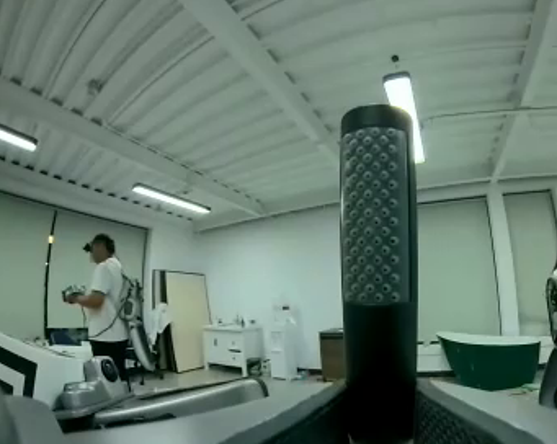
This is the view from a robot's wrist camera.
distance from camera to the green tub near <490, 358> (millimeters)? Around 2846 mm
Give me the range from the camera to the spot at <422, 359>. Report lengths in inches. Around 175.5 in
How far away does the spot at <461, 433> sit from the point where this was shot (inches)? Around 1.8 in
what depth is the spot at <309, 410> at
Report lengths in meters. Around 0.074 m
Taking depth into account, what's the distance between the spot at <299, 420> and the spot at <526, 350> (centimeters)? Around 526.2 cm
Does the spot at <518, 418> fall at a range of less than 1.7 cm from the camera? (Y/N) N
